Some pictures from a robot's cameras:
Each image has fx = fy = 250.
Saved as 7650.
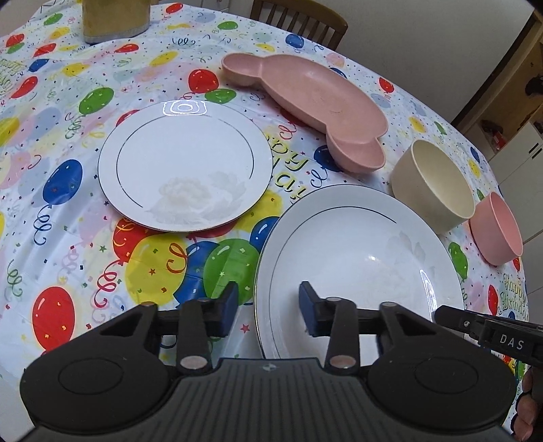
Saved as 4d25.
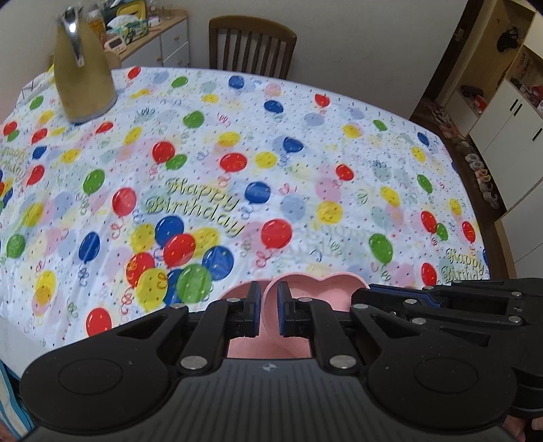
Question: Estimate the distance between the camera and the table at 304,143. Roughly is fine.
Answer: Around 47 centimetres.

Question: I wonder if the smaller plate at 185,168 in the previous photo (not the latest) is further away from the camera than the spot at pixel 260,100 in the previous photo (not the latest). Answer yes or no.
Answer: No.

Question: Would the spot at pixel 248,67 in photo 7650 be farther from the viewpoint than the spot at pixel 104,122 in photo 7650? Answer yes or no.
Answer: Yes.

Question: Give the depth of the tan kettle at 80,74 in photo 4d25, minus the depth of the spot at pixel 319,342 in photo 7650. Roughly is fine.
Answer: 19 centimetres.

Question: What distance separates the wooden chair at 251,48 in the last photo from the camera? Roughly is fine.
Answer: Around 102 centimetres.

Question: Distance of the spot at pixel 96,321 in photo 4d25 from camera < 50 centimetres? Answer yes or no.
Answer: Yes.

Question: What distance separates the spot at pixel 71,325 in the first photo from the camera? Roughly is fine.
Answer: Around 13 centimetres.

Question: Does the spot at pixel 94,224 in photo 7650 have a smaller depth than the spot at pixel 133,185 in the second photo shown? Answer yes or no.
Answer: Yes.

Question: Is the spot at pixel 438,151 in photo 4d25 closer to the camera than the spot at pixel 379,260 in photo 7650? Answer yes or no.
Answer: No.

